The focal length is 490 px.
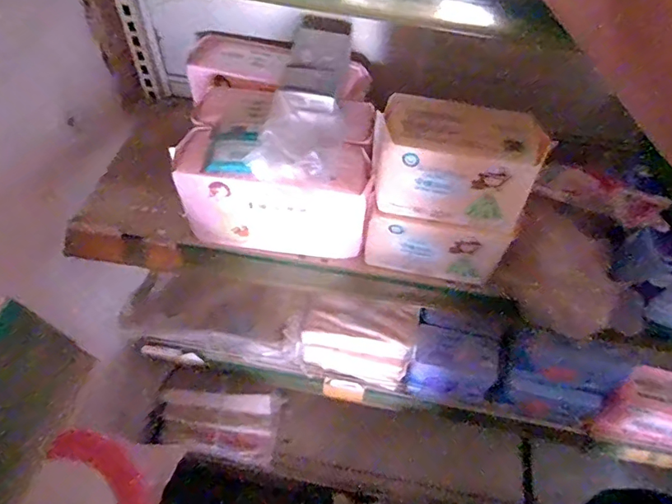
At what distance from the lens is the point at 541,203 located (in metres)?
0.573

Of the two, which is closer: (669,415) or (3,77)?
(3,77)

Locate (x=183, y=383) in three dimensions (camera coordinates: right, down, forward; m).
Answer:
(-0.374, 0.322, 1.221)

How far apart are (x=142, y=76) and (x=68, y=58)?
0.357 ft

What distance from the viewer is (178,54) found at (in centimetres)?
84.0

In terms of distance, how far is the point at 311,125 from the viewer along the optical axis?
0.617 metres

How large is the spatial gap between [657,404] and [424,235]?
0.636 meters

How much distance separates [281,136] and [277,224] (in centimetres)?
11.1

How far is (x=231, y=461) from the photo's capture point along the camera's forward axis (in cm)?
120.5

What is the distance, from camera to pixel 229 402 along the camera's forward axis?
1248mm

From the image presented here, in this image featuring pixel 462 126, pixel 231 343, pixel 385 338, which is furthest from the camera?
pixel 231 343

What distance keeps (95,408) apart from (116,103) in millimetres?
660

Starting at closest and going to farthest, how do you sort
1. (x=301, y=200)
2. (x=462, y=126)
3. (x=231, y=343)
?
1. (x=462, y=126)
2. (x=301, y=200)
3. (x=231, y=343)

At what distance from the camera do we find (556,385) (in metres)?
0.922

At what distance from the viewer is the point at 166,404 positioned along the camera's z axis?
1.201 m

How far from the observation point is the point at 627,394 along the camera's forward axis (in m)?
0.890

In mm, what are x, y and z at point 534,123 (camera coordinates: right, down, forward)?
(214, -139, 519)

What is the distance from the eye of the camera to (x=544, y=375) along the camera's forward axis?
92.1 centimetres

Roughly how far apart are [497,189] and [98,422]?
99.3cm

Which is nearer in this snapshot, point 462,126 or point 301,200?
point 462,126

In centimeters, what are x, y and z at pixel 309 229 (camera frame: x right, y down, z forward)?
(-3.4, -2.9, 63.6)

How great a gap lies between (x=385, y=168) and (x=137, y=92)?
530mm
